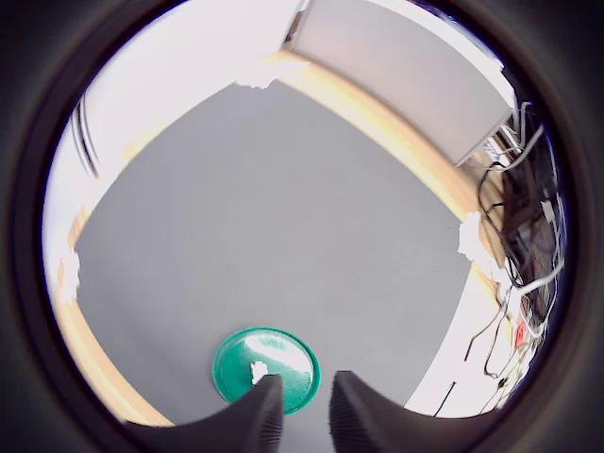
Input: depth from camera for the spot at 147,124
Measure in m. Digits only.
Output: 0.231
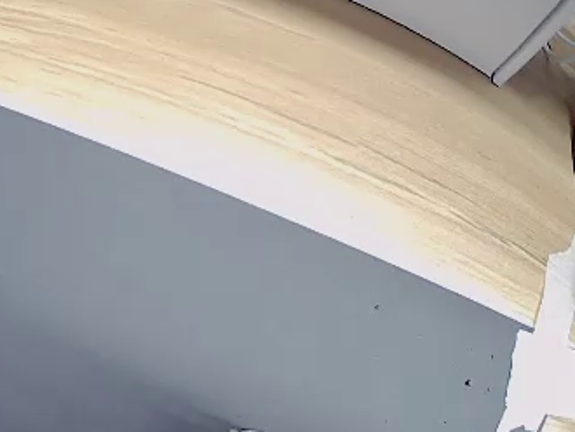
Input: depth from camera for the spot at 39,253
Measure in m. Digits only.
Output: 0.142
